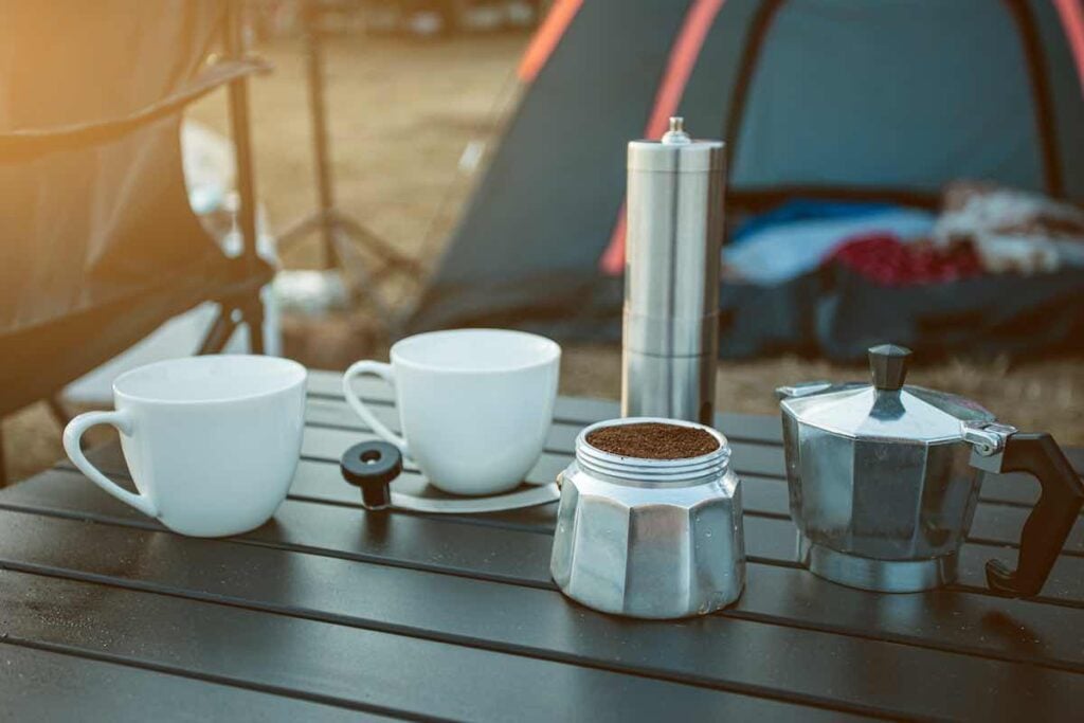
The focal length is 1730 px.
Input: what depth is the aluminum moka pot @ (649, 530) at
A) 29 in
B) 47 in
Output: A
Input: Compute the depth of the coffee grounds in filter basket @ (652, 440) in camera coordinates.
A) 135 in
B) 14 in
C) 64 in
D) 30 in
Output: D
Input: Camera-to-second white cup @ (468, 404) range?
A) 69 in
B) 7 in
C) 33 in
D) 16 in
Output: C
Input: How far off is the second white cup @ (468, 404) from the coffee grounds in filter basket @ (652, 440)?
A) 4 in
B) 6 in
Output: A
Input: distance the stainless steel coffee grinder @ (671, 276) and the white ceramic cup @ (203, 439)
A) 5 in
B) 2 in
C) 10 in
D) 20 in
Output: C
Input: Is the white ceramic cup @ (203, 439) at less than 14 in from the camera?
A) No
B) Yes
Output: A
